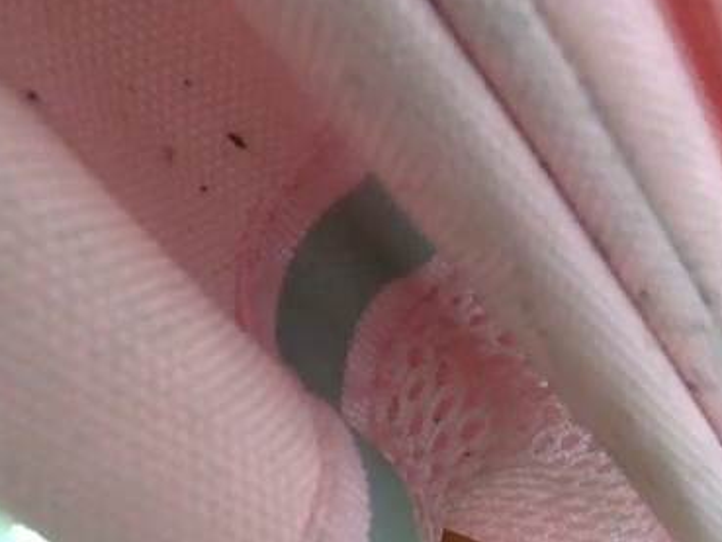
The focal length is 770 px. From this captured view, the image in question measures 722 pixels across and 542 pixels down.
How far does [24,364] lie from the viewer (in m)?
0.044

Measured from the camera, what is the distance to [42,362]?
4.4 centimetres

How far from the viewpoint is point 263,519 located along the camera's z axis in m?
0.048

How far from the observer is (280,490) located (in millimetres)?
49

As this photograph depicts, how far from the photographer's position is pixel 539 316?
78mm

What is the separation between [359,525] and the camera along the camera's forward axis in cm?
5.2

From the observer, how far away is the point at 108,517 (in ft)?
0.152

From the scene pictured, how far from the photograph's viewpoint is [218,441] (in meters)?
0.048

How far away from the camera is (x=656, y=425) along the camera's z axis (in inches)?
3.35
